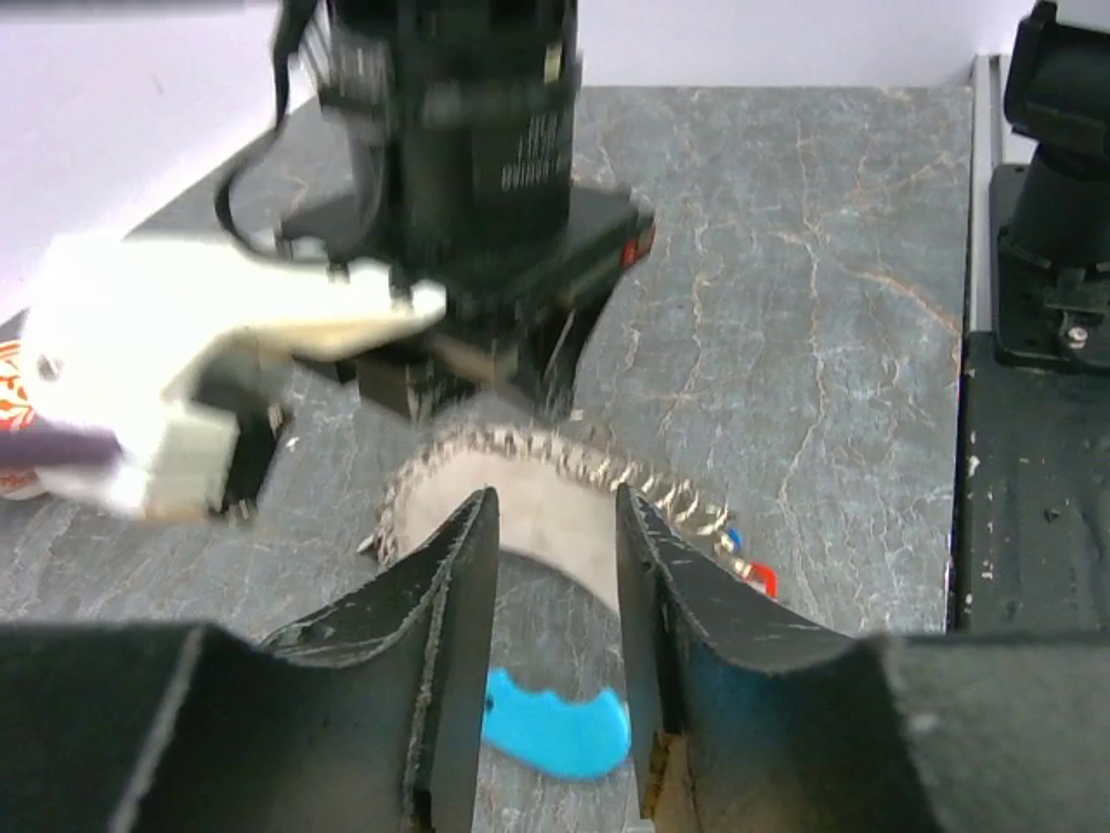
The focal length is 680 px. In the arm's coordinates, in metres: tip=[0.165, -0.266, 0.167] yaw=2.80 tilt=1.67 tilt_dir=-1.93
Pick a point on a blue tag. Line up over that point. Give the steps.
Blue tag: at (573, 741)
Going straight down, the gripper lands at: (636, 753)
Error right in the image ~ -0.024 m
Error up in the image ~ 0.004 m
Image right, in the arm's axes = (cos(yaw), sin(yaw)) = (cos(2.80), sin(2.80)) = (-0.942, 0.335)
Image up, in the arm's axes = (-sin(yaw), cos(yaw)) = (-0.335, -0.942)
Move = error right * image right + error up * image up = -0.024 * (-0.942, 0.335) + 0.004 * (-0.335, -0.942) = (0.021, -0.012) m
New position = tip + move = (0.165, -0.266) + (0.021, -0.012) = (0.186, -0.278) m
Length of the move = sqrt(0.021**2 + (-0.012)**2) = 0.024 m
Lined up already (within 0.02 m)? 0.024 >= 0.02, so no
